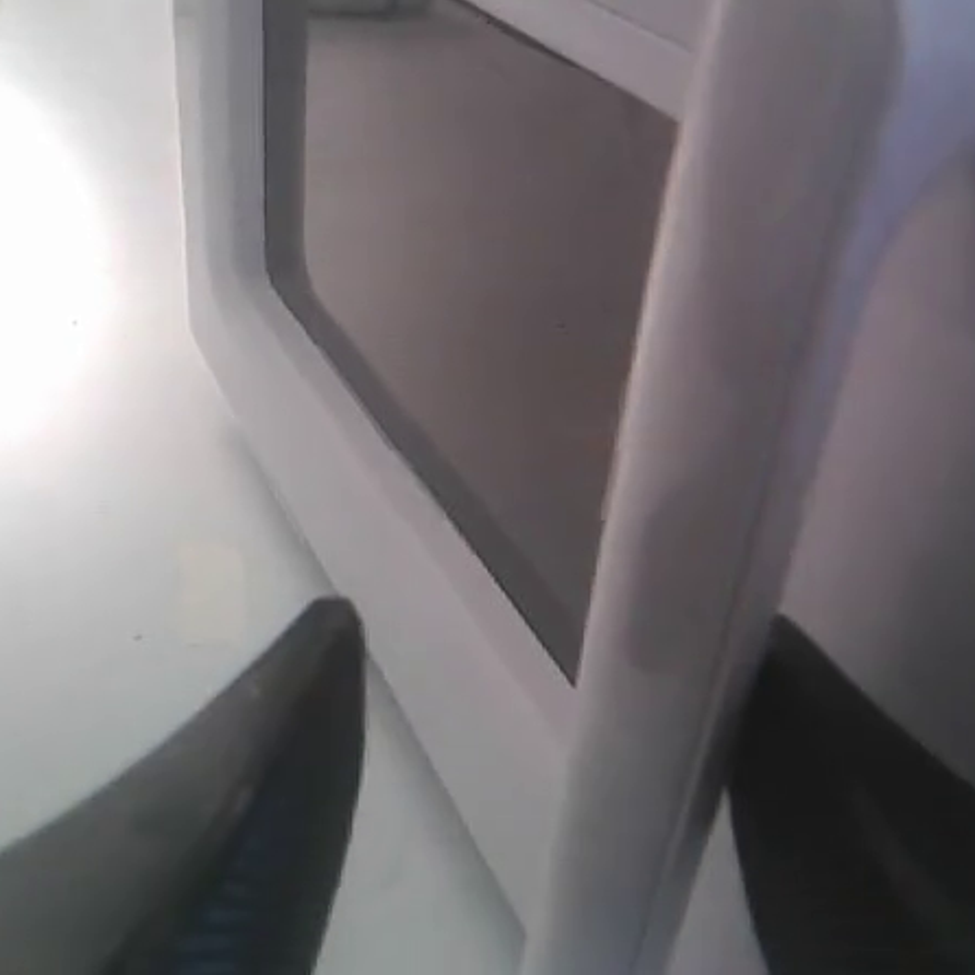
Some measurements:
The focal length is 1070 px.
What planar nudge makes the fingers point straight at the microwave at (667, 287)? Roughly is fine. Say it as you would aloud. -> Right by one centimetre, up by five centimetres
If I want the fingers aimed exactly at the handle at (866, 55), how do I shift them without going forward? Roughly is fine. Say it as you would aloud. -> Right by two centimetres, up by seven centimetres
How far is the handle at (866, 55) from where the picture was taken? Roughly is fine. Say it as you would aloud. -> Eight centimetres
